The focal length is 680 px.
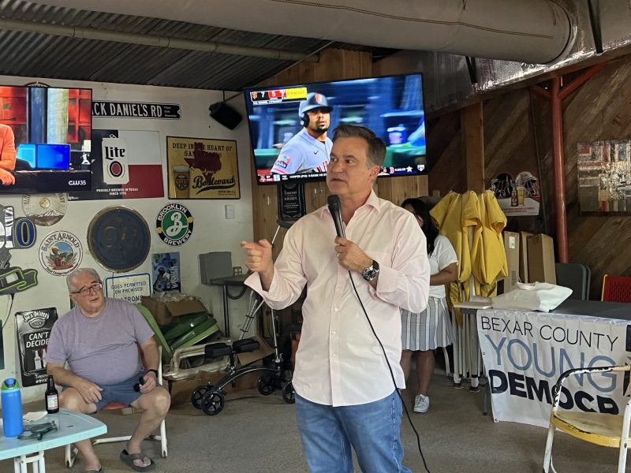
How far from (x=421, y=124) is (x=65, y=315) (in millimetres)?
3137

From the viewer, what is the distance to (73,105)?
5.57 meters

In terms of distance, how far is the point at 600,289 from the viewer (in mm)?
5594

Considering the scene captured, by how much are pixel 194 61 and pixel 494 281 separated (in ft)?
10.9

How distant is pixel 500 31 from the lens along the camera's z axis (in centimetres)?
446

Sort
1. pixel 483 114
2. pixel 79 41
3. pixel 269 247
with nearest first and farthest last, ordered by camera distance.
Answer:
pixel 269 247
pixel 79 41
pixel 483 114

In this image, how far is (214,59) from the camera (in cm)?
632

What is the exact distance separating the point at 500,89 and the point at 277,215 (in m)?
2.56

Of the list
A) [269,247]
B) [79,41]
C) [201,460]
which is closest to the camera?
[269,247]

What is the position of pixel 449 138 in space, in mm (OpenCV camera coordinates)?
(1413, -1032, 7191)

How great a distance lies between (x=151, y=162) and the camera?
6711 millimetres

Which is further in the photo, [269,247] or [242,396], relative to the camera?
[242,396]

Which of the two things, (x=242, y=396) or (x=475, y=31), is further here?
(x=242, y=396)

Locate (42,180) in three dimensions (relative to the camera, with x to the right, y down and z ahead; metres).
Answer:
(-2.29, -0.47, 5.75)

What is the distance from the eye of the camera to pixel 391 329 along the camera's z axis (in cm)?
226

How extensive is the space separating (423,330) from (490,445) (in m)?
1.00

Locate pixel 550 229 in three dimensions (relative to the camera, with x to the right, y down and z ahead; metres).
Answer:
(2.07, -0.07, 6.03)

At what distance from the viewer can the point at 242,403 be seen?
18.0 ft

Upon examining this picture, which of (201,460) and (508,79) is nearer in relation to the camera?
(201,460)

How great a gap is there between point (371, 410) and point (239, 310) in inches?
205

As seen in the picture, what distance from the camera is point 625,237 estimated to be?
5.42m

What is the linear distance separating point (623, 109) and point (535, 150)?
0.91m

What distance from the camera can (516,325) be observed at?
14.3 ft
